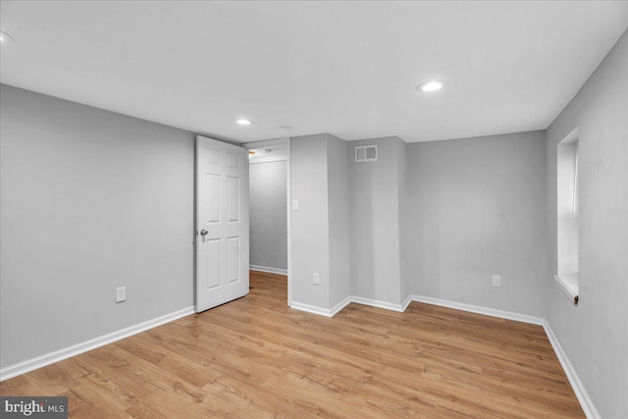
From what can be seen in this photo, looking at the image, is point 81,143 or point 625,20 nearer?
point 625,20

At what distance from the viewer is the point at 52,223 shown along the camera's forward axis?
7.75 feet

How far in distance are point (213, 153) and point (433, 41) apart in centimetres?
286

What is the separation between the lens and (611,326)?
1.52 meters

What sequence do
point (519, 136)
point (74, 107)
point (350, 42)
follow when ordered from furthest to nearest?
point (519, 136)
point (74, 107)
point (350, 42)

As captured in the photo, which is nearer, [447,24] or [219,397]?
[447,24]

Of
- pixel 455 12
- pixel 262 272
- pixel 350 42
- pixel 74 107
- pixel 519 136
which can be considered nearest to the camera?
pixel 455 12

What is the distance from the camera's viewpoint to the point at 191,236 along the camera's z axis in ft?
11.4

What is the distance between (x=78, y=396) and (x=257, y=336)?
140 centimetres

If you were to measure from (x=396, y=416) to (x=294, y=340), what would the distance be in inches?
49.4

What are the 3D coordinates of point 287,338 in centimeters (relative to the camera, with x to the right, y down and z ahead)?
(-26, 128, 290)

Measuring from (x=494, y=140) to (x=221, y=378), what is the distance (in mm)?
3753

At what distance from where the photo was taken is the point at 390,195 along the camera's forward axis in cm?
366

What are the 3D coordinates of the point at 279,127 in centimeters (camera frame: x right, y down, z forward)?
(-38, -90, 319)

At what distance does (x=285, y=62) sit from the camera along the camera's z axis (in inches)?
67.2

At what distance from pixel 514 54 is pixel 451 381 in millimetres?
2215

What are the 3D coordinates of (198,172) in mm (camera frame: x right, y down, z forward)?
(-1372, -444, 3475)

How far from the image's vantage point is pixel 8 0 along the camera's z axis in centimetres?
121

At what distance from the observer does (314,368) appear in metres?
2.36

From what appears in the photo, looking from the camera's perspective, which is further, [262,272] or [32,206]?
[262,272]

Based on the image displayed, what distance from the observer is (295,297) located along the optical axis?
12.3 feet

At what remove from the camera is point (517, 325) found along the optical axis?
3.23 metres

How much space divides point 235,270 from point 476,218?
3.19m
